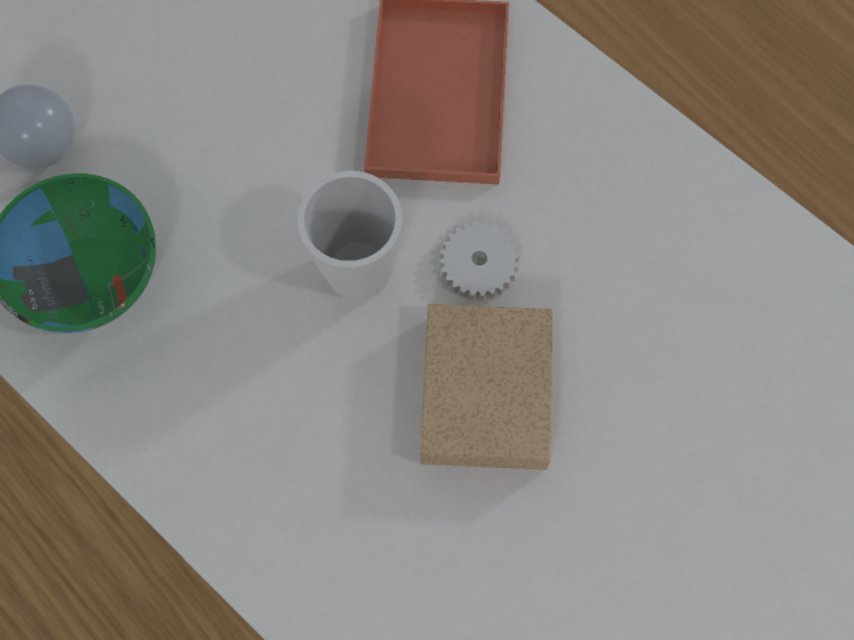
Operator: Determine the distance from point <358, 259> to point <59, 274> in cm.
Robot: about 14.9 cm
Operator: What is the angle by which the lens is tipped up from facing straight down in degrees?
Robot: about 19°
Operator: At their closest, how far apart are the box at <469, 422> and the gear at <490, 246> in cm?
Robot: about 1.0 cm
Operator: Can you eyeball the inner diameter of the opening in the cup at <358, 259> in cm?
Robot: about 4.1 cm
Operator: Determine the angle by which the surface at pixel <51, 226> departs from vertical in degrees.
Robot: about 50°
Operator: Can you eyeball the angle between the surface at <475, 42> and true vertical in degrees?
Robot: about 90°
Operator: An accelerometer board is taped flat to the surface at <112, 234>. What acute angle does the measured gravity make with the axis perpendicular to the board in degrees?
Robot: about 34°
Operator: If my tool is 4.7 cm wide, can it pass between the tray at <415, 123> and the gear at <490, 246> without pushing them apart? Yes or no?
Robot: no
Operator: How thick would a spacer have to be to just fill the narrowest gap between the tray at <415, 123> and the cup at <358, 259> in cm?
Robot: about 3.4 cm
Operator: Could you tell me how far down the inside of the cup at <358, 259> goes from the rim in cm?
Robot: about 6.0 cm
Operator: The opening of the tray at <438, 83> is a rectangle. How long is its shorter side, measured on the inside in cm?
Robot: about 6.6 cm
